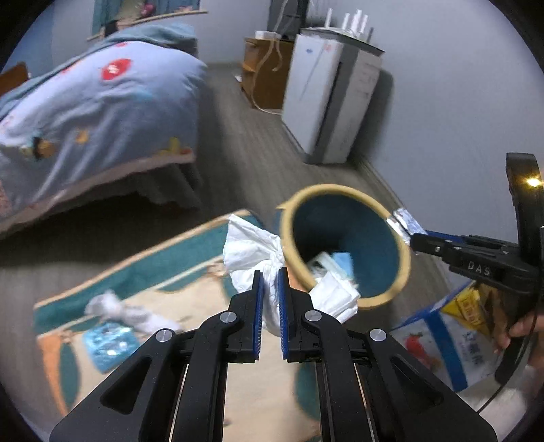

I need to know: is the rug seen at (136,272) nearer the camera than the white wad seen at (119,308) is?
No

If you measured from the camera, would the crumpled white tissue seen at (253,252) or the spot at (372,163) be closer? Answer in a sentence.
Comparing how far the crumpled white tissue seen at (253,252) and the spot at (372,163) are from the camera, the nearer is the crumpled white tissue seen at (253,252).

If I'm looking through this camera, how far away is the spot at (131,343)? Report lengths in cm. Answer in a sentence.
The distance from the camera to the spot at (131,343) is 21.1 cm.

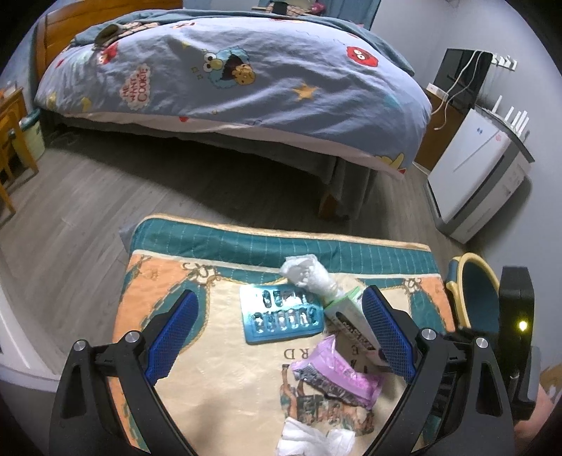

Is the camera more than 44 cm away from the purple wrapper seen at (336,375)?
No

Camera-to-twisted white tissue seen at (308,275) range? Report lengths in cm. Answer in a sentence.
From the lens, the twisted white tissue seen at (308,275) is about 24.8 cm away.

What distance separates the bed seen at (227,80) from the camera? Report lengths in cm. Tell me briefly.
The bed seen at (227,80) sits 41.4 cm from the camera.

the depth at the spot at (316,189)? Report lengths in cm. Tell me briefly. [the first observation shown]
The spot at (316,189) sits 41.0 cm from the camera.

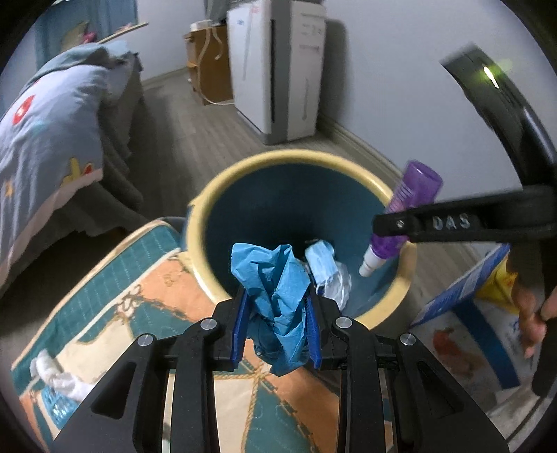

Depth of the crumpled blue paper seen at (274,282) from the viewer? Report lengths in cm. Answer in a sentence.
The image puts the crumpled blue paper seen at (274,282) at a depth of 10.3 cm.

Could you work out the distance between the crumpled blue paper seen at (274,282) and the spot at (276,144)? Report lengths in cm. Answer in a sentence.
The distance from the crumpled blue paper seen at (274,282) to the spot at (276,144) is 77.6 cm.

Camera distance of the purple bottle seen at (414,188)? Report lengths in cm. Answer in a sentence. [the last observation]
The camera sees the purple bottle seen at (414,188) at a depth of 13.0 cm.

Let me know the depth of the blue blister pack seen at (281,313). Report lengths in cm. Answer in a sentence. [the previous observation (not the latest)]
The blue blister pack seen at (281,313) has a depth from the camera of 23.8 cm.

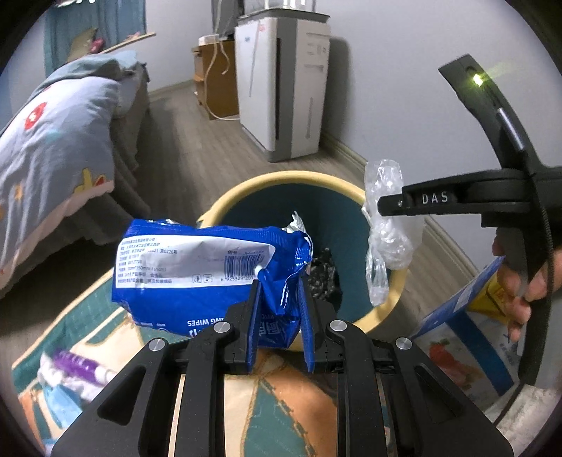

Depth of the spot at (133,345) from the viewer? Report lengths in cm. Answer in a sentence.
The z-distance from the camera to the spot at (133,345) is 18.3 cm.

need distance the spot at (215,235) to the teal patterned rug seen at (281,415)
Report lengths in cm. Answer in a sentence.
Measured in 3D, the distance from the spot at (215,235) to the teal patterned rug seen at (281,415) is 17.7 cm.

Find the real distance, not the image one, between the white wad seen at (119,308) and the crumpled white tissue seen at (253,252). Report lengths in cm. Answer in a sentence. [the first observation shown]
The distance separating the white wad seen at (119,308) and the crumpled white tissue seen at (253,252) is roughly 23.5 cm.

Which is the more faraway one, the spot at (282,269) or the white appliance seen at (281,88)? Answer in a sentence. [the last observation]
Of the two, the spot at (282,269) and the white appliance seen at (281,88), the farther is the white appliance seen at (281,88).

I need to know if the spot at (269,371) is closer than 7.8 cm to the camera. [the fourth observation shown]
No

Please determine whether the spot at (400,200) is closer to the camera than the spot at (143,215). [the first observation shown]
No

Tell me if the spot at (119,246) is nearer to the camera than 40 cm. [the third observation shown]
Yes

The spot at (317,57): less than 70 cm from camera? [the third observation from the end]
Yes

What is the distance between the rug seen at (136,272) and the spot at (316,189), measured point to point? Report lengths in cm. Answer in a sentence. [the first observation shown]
Taking depth into account, the rug seen at (136,272) and the spot at (316,189) are 36.3 cm apart.

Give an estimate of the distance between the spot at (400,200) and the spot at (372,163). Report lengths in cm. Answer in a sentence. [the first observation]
As the crow flies, the spot at (400,200) to the spot at (372,163) is 22.7 cm.

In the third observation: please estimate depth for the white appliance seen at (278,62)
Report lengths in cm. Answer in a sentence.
From where the picture was taken, the white appliance seen at (278,62) is about 53.0 cm away.

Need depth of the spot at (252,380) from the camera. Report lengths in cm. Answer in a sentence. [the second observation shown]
The range from the camera to the spot at (252,380) is 19.1 cm.

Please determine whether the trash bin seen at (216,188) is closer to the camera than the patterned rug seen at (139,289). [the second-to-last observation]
No

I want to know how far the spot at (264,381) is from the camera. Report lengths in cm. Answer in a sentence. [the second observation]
From where the picture was taken, the spot at (264,381) is about 19.4 cm away.

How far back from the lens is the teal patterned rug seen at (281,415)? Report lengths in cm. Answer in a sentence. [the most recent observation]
The teal patterned rug seen at (281,415) lies at roughly 15.1 cm from the camera.

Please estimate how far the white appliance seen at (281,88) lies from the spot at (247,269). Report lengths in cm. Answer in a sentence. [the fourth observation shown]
The segment joining the white appliance seen at (281,88) and the spot at (247,269) has a length of 69.1 cm.

